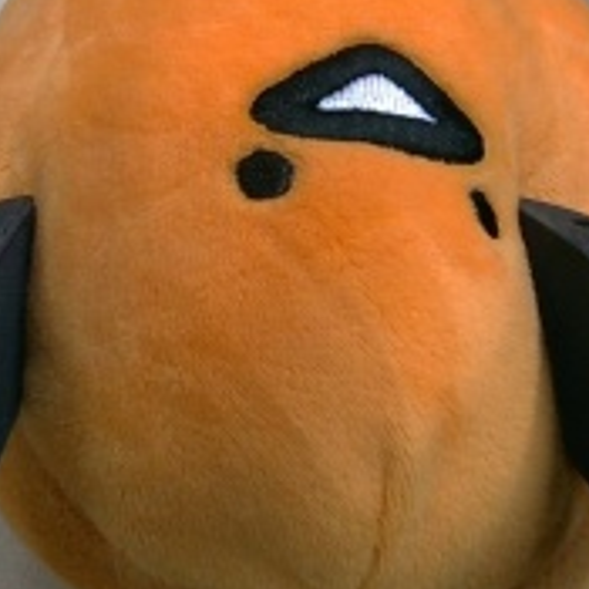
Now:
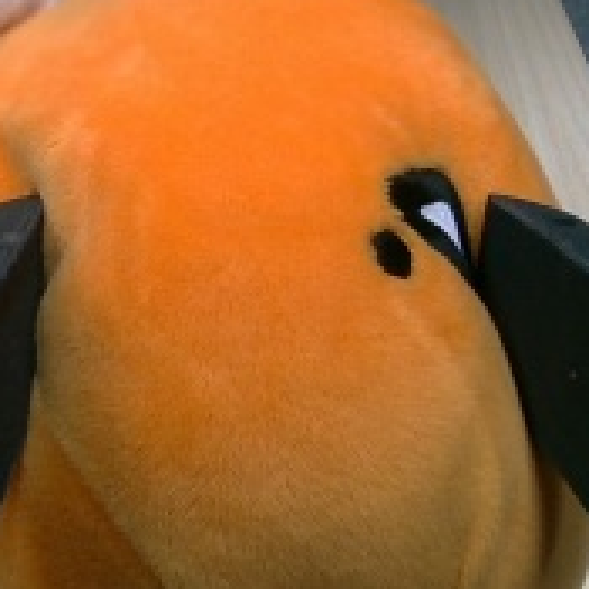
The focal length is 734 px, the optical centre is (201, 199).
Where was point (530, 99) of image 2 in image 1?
out of view
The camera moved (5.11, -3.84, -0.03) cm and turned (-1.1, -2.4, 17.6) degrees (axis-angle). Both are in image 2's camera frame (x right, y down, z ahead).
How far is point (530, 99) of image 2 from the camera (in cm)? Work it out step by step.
Same point in image 1: out of view, so can't triangulate
Depth by eye ≈ 22.1 cm
